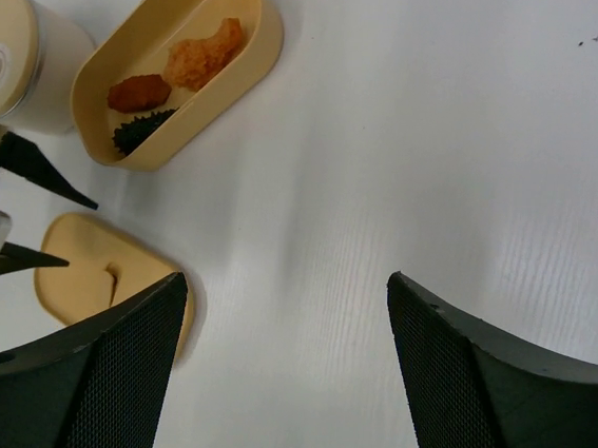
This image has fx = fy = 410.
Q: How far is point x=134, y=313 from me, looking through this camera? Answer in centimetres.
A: 10.3
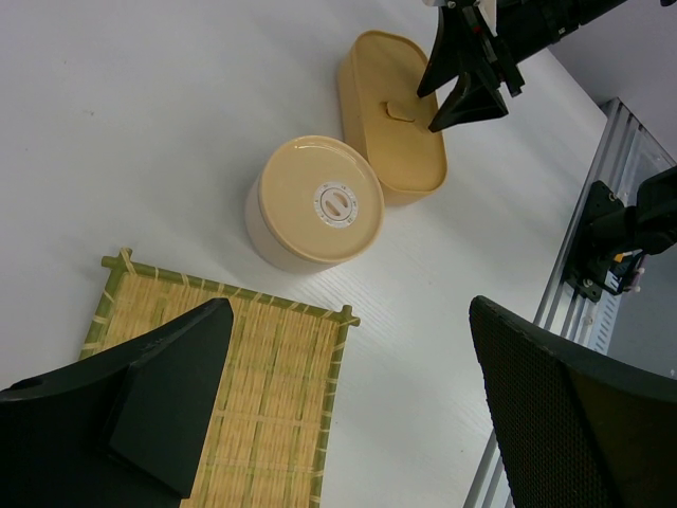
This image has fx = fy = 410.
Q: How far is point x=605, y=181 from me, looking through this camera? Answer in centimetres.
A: 67.7
